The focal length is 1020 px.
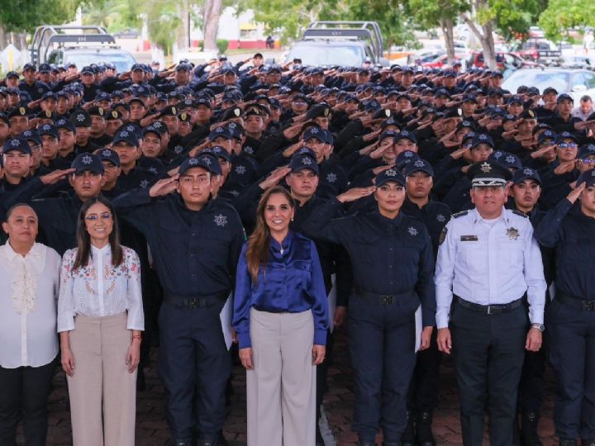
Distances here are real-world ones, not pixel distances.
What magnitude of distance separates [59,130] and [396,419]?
15.4 feet

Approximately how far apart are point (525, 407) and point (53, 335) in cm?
328

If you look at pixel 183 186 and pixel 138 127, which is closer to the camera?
pixel 183 186

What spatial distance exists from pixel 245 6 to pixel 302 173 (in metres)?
53.9

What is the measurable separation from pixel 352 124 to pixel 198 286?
587cm

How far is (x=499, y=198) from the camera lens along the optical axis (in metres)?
6.63

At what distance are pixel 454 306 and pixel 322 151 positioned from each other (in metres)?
2.53

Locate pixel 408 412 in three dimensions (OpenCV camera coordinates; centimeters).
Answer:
(78, 132, 713)

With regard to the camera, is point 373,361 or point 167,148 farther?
point 167,148

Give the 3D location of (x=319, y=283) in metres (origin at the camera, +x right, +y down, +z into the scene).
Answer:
(0.14, 0.38, 6.42)

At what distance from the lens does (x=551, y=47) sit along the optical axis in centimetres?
5851

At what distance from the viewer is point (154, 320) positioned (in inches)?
320

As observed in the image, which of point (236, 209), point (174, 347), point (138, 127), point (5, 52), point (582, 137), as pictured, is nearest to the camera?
point (174, 347)

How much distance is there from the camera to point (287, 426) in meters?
6.46

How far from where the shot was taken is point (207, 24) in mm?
35962

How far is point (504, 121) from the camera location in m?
12.3

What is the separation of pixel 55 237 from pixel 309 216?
1.85 metres

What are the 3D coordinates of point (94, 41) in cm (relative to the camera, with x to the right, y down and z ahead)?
(-508, -454, 2547)

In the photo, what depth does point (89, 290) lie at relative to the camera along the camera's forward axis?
6168mm

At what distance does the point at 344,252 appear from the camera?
7.35m

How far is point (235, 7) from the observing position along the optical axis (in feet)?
219

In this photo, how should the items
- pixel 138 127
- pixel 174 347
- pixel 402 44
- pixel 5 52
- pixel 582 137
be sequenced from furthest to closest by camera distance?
pixel 402 44 > pixel 5 52 > pixel 582 137 > pixel 138 127 > pixel 174 347

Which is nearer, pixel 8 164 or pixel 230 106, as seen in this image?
pixel 8 164
